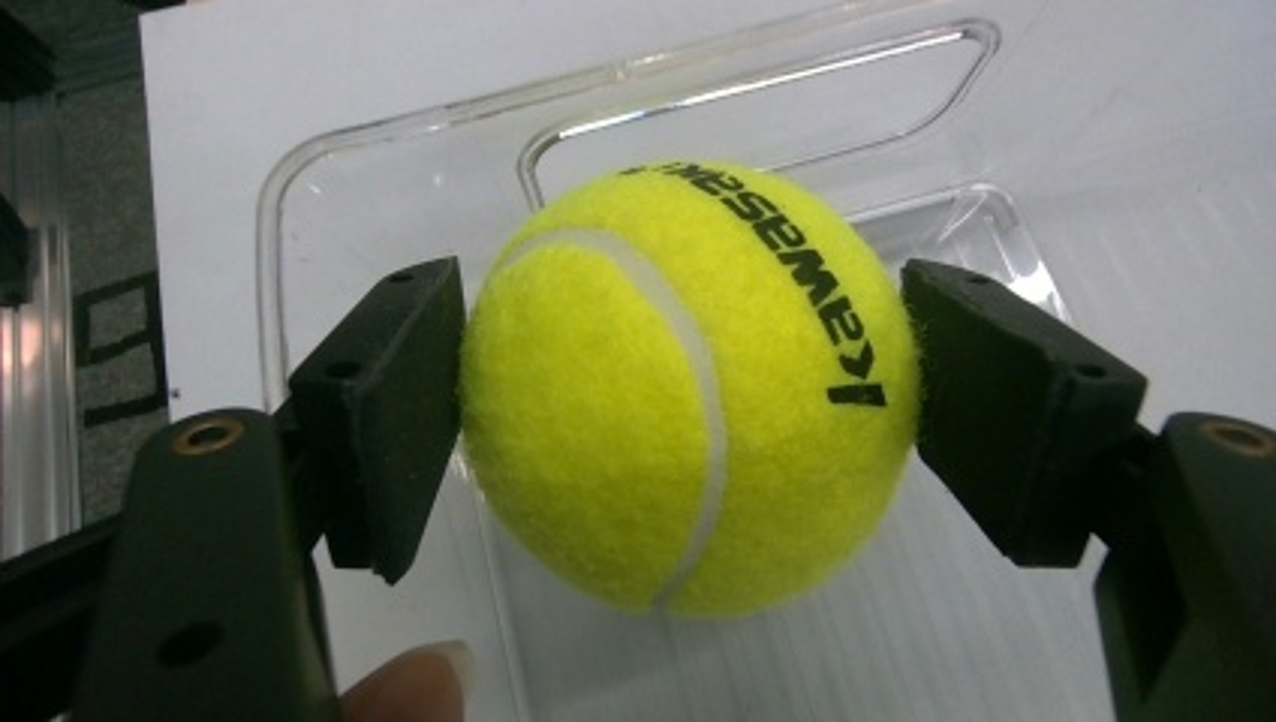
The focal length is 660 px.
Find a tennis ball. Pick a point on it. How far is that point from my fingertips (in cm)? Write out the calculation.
Where the fingertips would meet: at (666, 333), depth ≈ 10.8 cm
Tennis ball: at (687, 386), depth ≈ 6.3 cm
Ahead = object depth − fingertip depth = 6.3 − 10.8 = -4.5 cm
Right of the fingertips ≈ 0.0 cm
Down from the fingertips ≈ 0.7 cm
Distance = √(ahead² + right² + down²) = √((-4.5)² + 0.0² + 0.7²) = 4.6 cm
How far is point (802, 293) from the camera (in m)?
0.066
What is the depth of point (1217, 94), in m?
0.173
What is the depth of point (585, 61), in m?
0.188
